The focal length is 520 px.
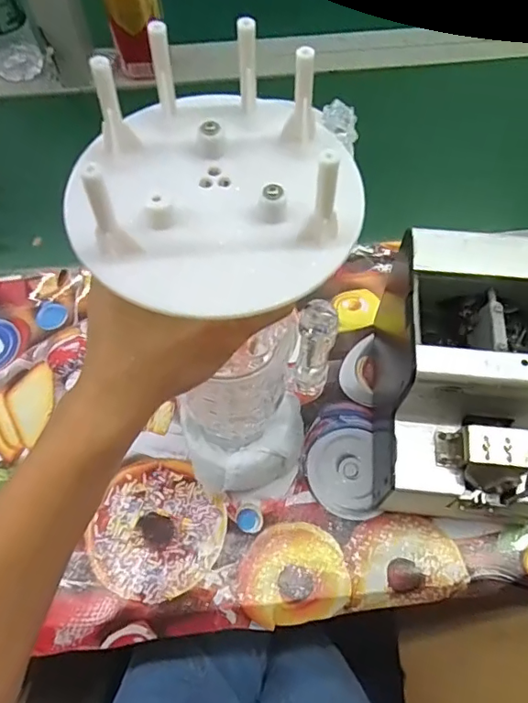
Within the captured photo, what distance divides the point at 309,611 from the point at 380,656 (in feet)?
0.836

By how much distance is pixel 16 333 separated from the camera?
0.522 meters

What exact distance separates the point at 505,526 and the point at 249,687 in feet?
0.965

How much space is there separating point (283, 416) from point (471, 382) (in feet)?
0.461

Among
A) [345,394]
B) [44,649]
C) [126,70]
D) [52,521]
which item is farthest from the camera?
[126,70]

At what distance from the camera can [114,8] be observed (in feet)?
2.029

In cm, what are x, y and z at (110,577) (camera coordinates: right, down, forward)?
(-12.0, 17.7, 41.1)

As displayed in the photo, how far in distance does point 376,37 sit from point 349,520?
0.681 metres

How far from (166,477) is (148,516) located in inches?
1.36

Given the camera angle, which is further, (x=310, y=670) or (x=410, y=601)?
(x=310, y=670)

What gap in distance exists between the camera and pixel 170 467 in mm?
451

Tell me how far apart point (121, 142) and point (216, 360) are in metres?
0.096

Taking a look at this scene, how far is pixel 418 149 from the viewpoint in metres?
0.610

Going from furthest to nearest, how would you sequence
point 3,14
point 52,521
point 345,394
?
point 3,14 > point 345,394 > point 52,521

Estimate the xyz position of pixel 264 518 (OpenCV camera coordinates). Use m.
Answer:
(0.000, 0.138, 0.431)

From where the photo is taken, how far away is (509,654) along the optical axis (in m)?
0.514

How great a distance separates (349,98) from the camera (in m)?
0.656

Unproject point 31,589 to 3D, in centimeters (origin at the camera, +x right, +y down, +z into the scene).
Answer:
(-10.7, 11.0, 24.1)

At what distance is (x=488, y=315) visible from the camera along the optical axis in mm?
371

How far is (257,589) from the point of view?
404mm

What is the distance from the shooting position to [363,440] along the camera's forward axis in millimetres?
458

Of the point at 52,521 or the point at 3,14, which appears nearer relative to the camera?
the point at 52,521

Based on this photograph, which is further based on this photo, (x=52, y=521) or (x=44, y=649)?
(x=44, y=649)
